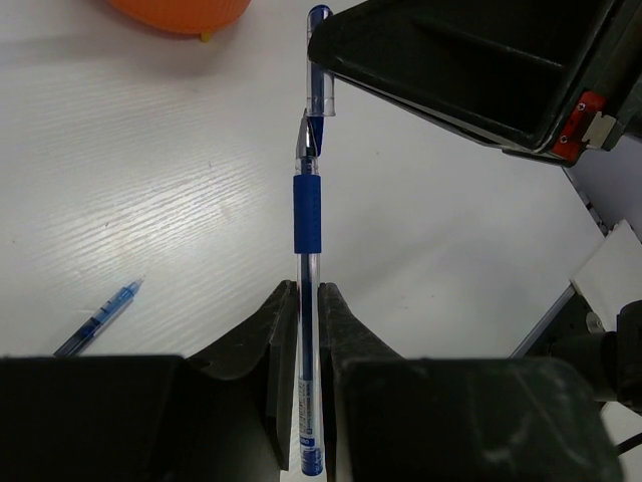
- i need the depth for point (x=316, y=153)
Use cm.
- About 14.4 centimeters.
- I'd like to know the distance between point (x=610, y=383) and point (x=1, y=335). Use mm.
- 448 millimeters
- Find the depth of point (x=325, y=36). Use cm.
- Approximately 12.8 centimeters.
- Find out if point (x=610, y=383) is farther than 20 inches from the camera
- No
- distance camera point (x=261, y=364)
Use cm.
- Roughly 7.1 centimeters.
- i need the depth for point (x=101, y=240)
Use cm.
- Close to 25.2 centimeters.
